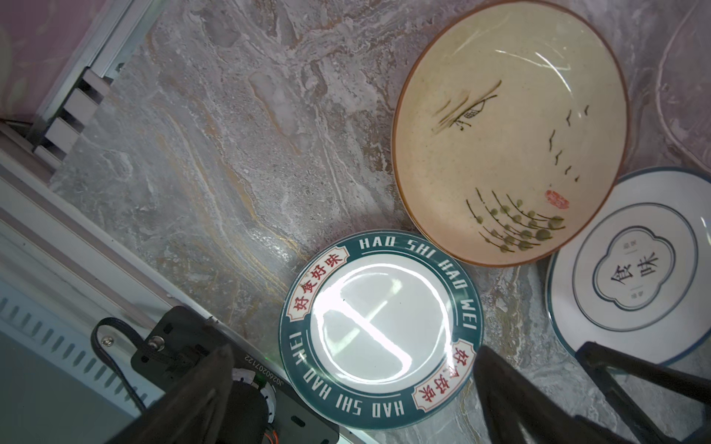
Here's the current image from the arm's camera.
Prompt: Could you work out how far sideways the hand needs to shift to line up with the lettered plate at [381, 326] in centimeters?
Response: right: 3 centimetres

Prompt: Robot self-check: advance 20 centimetres in gripper direction; still short of the lettered plate at [381, 326]?
Response: no

